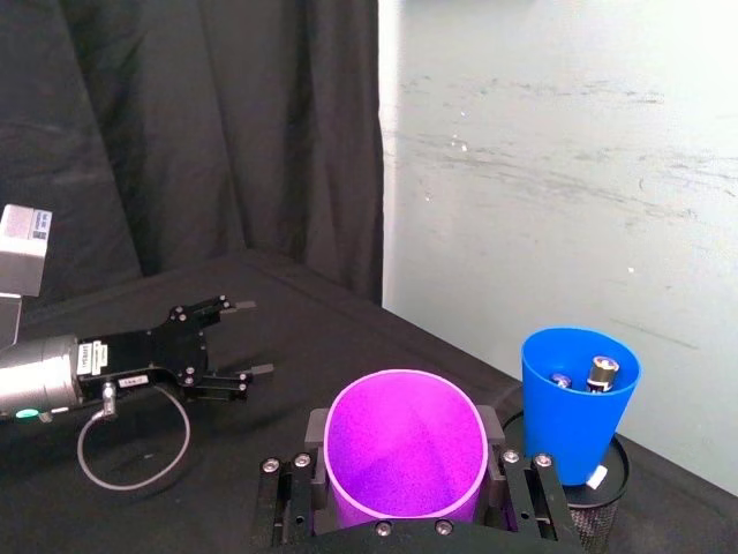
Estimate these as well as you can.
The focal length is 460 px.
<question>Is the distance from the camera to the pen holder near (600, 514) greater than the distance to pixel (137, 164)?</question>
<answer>No</answer>
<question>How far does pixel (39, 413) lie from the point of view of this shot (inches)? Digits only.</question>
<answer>13.7</answer>
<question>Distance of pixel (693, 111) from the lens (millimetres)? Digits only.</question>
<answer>555</answer>
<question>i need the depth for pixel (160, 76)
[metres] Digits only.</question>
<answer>0.701</answer>
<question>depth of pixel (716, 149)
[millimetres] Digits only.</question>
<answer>549</answer>
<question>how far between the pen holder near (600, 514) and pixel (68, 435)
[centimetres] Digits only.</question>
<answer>48.0</answer>
